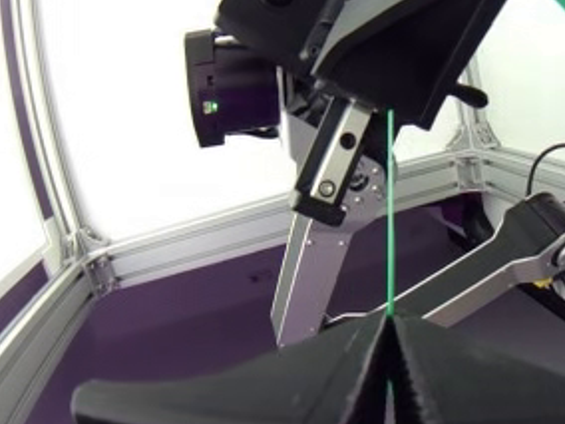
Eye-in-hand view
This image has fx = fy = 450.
**Question:** Is the spot at x=277, y=176 at a shallower depth than the spot at x=558, y=164? Reply YES or NO.
**Answer:** NO

**Question:** Order the spot at x=540, y=325 and the spot at x=193, y=6 by distance to the camera: which is closest? Reply in plain English.
**Answer:** The spot at x=193, y=6.

**Question:** which one is more distant the spot at x=213, y=249 or the spot at x=52, y=329
Reply in plain English.
**Answer:** The spot at x=213, y=249, by depth.

**Question:** Say the depth of the spot at x=126, y=351. Measure in millimeters. Reply in plain English.
**Answer:** Around 2340 mm.

